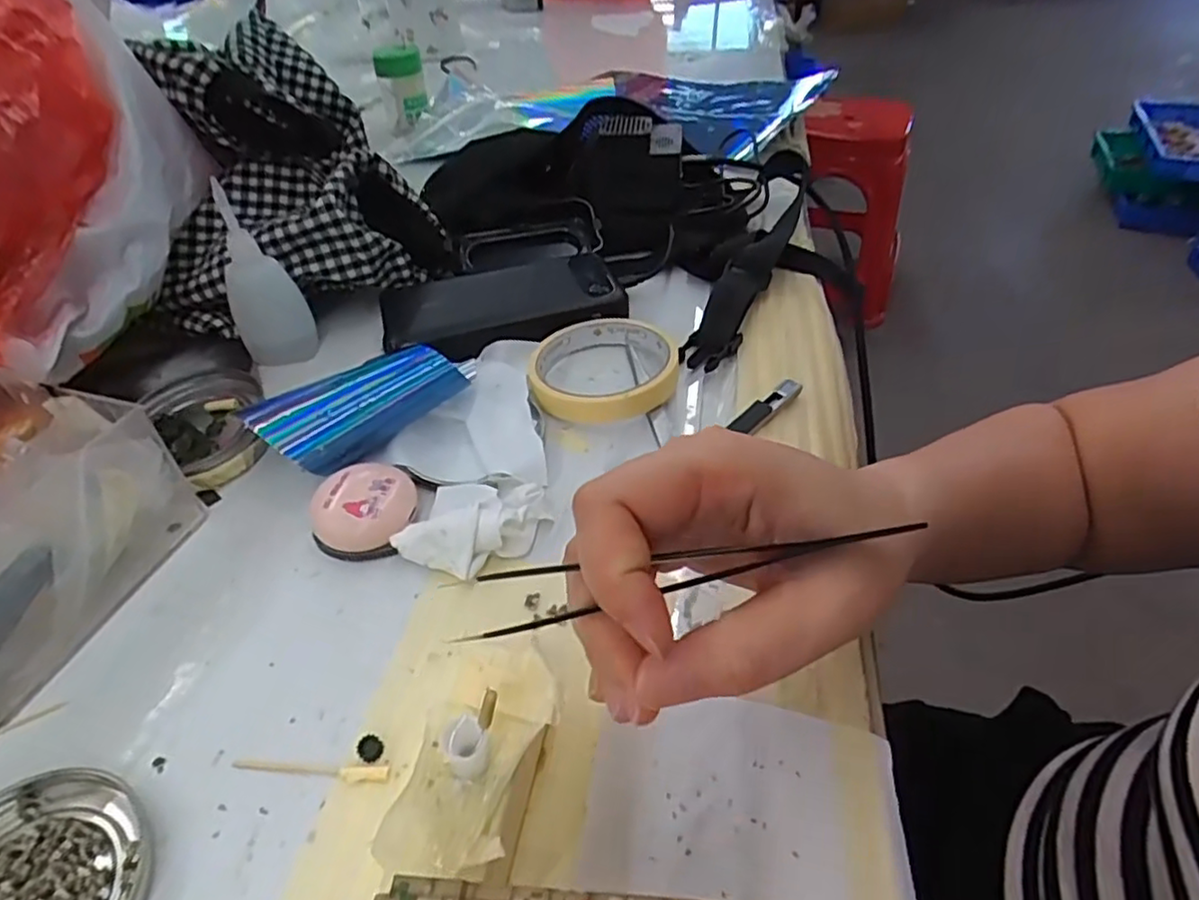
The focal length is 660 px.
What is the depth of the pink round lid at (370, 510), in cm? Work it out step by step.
Edges: (309, 507), (417, 507)
Actual span ≈ 5.2 cm
Span in the image = 417 - 309 = 108 px
Distance = focal length × actual span / span in the image = 660 × 5.2 / 108 = 31.8 cm
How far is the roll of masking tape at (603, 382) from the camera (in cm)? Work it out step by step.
Edges: (527, 371), (678, 371)
Actual span ≈ 9.0 cm
Span in the image = 678 - 527 = 151 px
Distance = focal length × actual span / span in the image = 660 × 9.0 / 151 = 39.3 cm
